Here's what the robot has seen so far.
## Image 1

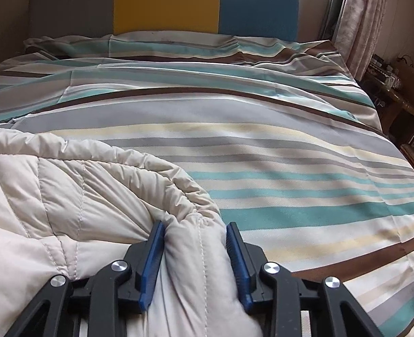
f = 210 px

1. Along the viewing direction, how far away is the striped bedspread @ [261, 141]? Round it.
about 0.19 m
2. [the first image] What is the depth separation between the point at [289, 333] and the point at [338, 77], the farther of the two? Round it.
about 0.51 m
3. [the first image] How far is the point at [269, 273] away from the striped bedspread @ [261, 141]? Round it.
about 0.14 m
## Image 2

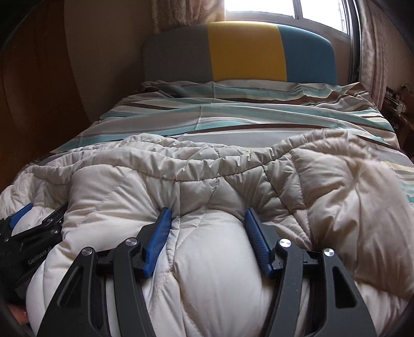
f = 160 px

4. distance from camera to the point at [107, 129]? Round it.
about 0.42 m
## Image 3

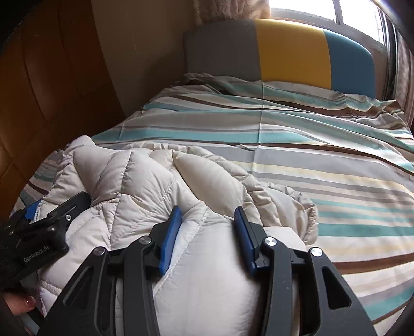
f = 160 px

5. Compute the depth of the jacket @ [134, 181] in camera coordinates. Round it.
about 0.12 m
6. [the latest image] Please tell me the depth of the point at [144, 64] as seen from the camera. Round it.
about 1.00 m
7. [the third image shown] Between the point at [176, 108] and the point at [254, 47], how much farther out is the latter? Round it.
about 0.12 m
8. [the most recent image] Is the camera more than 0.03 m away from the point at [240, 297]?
yes
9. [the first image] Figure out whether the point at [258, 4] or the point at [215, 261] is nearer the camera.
the point at [215, 261]
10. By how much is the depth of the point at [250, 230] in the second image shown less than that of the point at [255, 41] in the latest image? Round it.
0.44 m
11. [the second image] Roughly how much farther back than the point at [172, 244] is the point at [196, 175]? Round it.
about 0.03 m
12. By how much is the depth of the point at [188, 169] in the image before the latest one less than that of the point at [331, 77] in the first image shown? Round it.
0.43 m
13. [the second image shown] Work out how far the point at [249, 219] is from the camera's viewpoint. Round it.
about 0.10 m
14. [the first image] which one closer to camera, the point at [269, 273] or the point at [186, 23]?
the point at [269, 273]
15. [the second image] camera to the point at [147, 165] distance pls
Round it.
about 0.12 m
